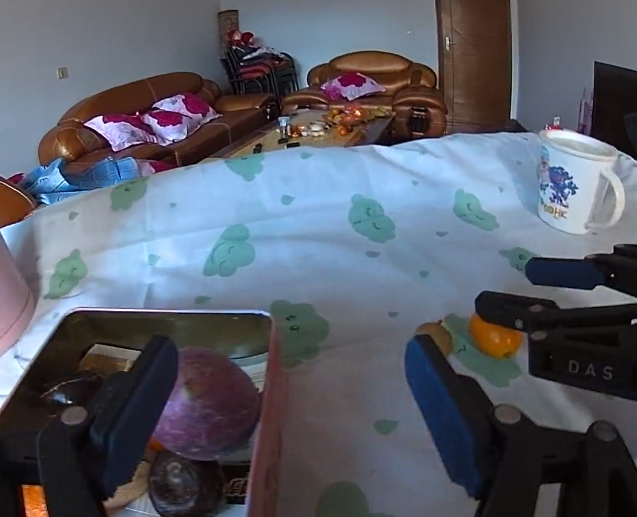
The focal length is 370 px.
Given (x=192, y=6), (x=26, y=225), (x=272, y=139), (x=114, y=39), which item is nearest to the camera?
(x=26, y=225)

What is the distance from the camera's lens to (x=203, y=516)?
130mm

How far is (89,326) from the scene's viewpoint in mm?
218

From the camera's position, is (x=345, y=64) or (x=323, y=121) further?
(x=345, y=64)

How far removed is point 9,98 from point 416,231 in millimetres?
2676

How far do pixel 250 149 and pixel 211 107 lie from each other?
5.351 ft

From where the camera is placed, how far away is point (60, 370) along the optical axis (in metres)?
0.192

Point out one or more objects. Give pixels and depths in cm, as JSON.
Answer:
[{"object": "purple-red fruit", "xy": [207, 402], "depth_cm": 12.7}, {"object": "dark brown round fruit", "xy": [186, 487], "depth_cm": 13.4}, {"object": "tin", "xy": [261, 435], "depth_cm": 13.9}]

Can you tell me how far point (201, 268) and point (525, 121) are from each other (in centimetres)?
412.8

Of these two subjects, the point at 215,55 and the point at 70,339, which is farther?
the point at 215,55

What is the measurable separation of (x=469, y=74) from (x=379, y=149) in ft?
13.315

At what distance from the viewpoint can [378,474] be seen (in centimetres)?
16.1

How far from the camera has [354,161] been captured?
39.6 cm

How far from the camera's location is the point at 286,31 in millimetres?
3749

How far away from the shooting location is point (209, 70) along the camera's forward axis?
3739 millimetres

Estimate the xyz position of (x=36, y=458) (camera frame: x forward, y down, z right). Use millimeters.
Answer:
(54, 45, -60)

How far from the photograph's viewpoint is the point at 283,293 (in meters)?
0.291

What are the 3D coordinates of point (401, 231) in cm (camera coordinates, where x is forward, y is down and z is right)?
(36.2, -2.6, 8.2)
